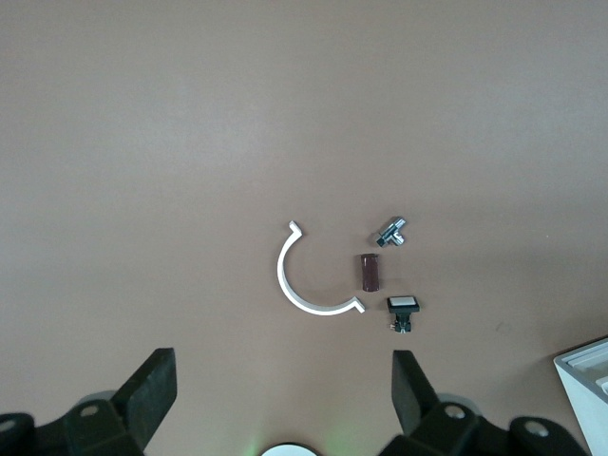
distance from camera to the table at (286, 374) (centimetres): 69.4
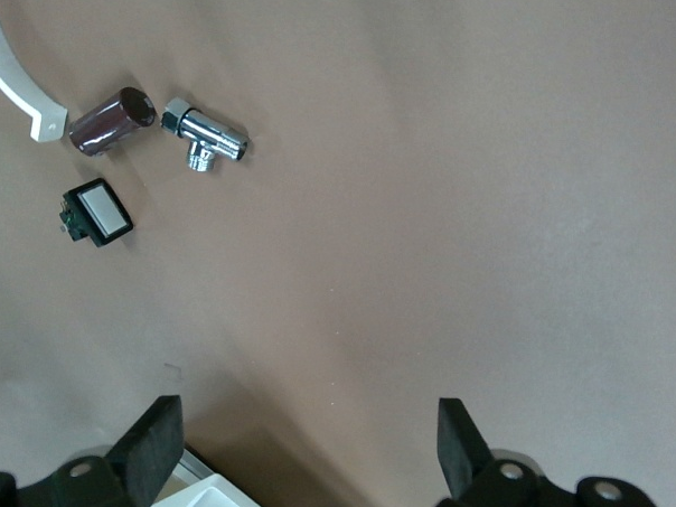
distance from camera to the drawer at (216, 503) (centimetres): 36.1
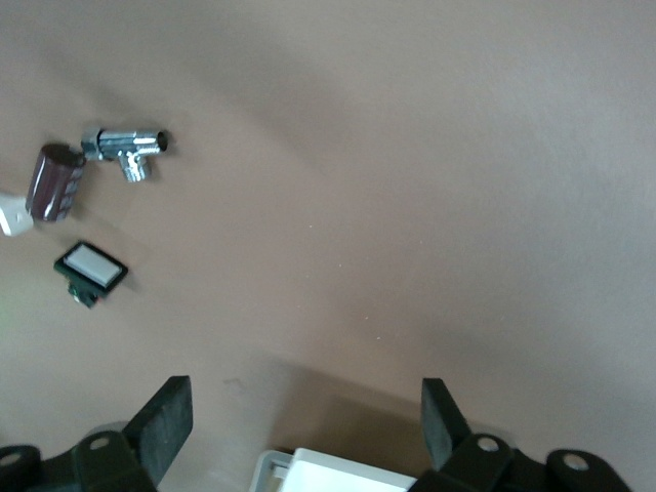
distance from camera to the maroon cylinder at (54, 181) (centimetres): 30.0
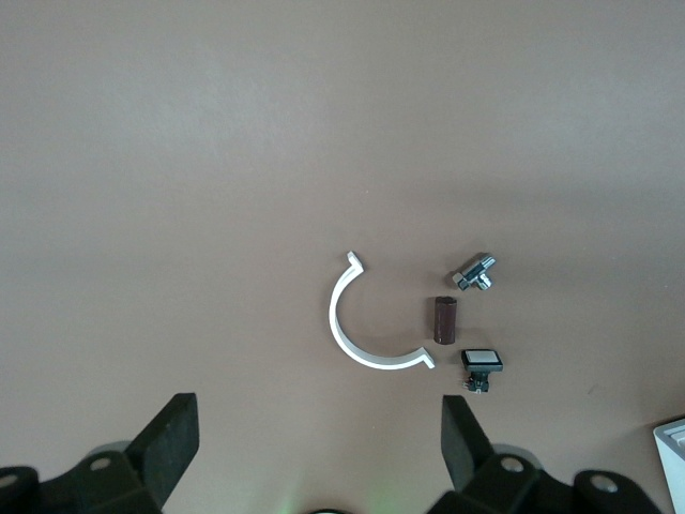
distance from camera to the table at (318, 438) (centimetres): 64.5
